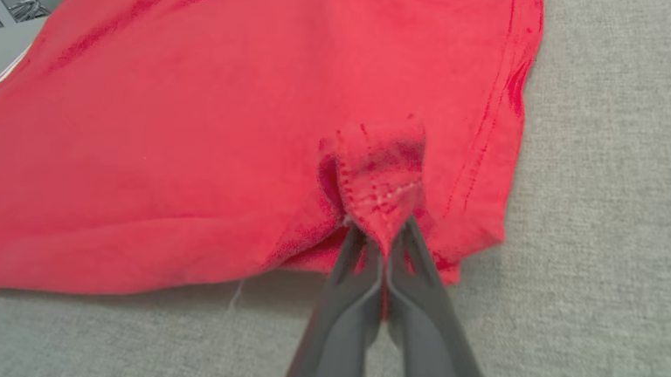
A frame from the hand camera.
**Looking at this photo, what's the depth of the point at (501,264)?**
14.3 cm

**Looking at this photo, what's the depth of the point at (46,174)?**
24.0 cm

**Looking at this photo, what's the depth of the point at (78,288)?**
19.1 cm

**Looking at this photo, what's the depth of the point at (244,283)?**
17.1 cm

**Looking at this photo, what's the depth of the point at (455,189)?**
14.9 cm

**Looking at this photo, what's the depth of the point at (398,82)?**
19.2 cm

